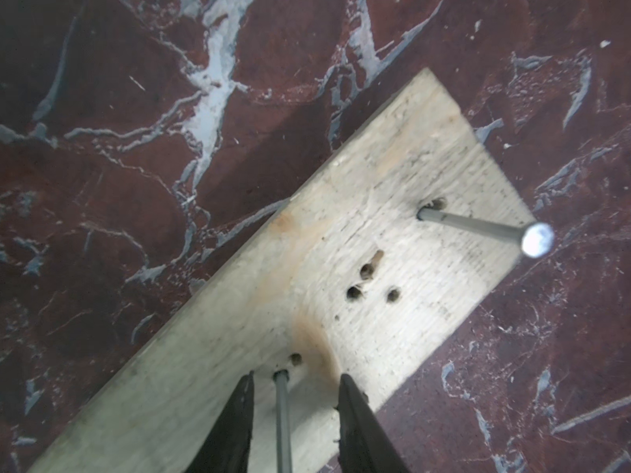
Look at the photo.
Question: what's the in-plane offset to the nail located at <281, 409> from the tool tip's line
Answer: Left 0.5 centimetres, down 0.4 centimetres

